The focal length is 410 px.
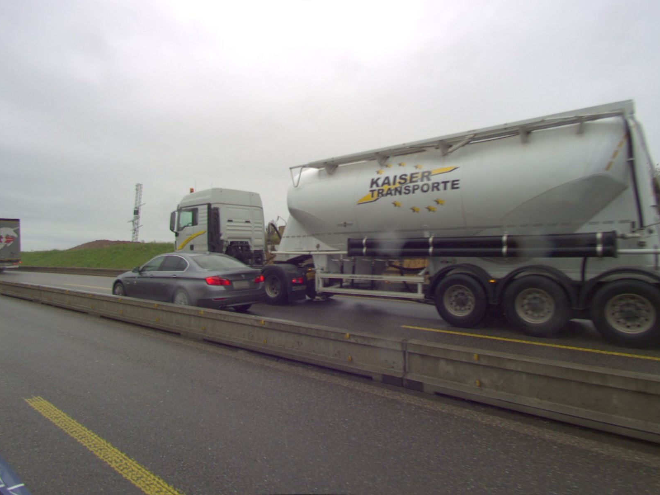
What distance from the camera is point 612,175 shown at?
6621mm

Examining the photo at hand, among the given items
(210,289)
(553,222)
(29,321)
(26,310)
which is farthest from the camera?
(26,310)

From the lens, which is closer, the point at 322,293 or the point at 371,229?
the point at 322,293

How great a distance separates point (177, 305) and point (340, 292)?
3.81 meters

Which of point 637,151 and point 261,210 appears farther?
point 261,210

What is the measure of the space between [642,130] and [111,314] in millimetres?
10200

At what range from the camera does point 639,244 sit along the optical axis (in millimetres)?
6573

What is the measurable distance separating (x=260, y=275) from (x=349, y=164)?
13.4 ft

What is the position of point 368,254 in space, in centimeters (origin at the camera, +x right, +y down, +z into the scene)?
(88, 15, 953)

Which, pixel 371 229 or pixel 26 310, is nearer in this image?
pixel 371 229

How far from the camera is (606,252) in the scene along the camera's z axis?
678 cm

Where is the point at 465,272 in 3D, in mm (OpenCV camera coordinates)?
(3371, 618, 10490)

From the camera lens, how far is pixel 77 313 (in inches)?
380

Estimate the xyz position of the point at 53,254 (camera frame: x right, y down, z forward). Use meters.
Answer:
(-36.01, 0.89, 51.73)

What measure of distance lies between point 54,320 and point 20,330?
103 cm

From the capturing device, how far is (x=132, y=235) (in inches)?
2374

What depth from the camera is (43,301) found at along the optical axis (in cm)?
1143

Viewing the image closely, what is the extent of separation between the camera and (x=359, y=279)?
1063 cm

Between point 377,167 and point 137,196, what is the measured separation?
198ft

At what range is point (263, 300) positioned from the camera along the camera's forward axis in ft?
24.0

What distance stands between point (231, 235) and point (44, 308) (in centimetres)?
531

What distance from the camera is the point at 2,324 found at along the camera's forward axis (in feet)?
27.6

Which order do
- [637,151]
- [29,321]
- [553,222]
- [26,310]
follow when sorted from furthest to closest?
1. [26,310]
2. [29,321]
3. [553,222]
4. [637,151]
